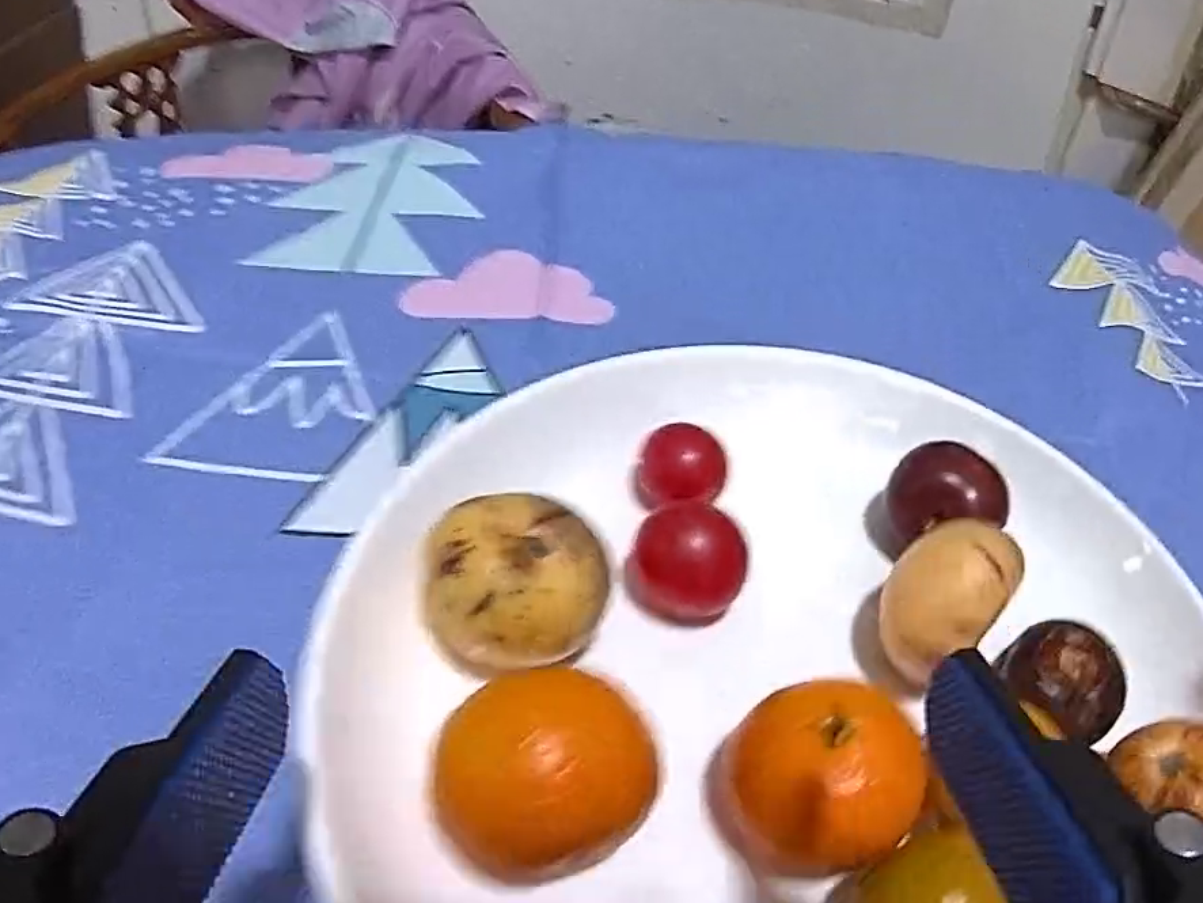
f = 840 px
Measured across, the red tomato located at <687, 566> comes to 1.2 in.
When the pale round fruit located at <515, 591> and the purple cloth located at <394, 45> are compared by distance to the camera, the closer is the pale round fruit.
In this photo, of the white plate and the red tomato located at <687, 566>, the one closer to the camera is the red tomato.
